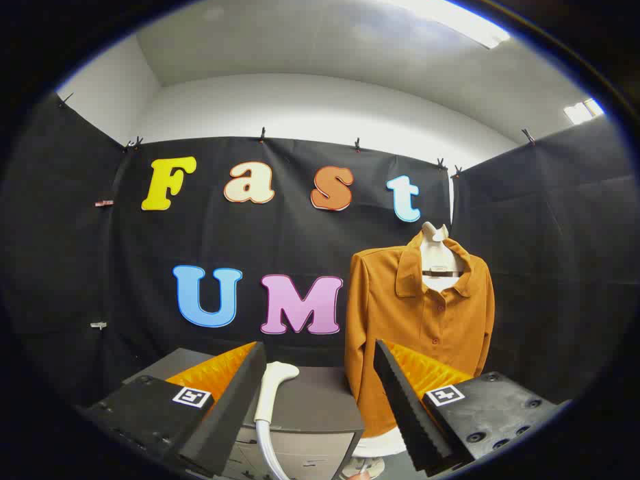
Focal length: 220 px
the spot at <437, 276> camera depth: 44.2 centimetres.
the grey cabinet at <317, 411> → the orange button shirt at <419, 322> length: 30.6 centimetres.
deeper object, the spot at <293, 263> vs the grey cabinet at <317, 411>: The spot at <293, 263>.
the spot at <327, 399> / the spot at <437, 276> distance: 39.8 centimetres.
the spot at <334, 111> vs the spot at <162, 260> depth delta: 29.6 centimetres.
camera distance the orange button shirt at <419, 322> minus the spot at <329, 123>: -68.2 centimetres.
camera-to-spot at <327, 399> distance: 36.9 centimetres.
